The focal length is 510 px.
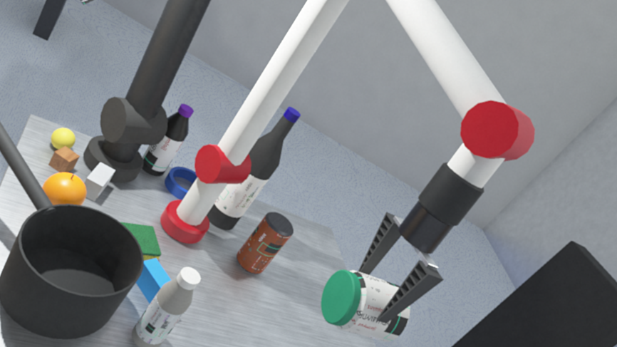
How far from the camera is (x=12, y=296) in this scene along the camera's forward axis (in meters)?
0.654

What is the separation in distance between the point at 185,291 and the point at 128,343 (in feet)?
0.420

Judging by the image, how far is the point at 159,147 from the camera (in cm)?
105.5

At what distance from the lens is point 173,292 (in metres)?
0.706

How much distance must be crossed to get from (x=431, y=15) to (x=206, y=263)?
604 mm

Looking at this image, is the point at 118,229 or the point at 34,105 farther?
the point at 34,105

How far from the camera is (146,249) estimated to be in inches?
34.09

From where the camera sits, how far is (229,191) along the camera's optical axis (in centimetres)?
104.6

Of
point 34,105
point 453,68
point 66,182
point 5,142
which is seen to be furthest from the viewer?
point 34,105

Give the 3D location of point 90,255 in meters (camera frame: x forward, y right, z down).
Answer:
(0.807, -0.349, 0.131)

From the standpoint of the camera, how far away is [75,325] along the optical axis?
675 mm

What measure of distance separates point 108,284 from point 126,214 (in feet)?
0.599

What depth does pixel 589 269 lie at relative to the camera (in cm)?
203.4

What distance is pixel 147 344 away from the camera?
29.22 inches

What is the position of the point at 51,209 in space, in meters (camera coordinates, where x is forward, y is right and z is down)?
(0.720, -0.367, 0.051)

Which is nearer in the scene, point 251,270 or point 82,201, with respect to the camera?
point 82,201

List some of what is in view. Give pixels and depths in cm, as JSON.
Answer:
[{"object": "jar", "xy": [361, 305], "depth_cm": 69.9}, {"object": "bottle", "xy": [165, 310], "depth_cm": 71.1}, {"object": "block", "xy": [63, 159], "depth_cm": 91.4}]

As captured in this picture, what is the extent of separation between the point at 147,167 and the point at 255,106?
34.7cm
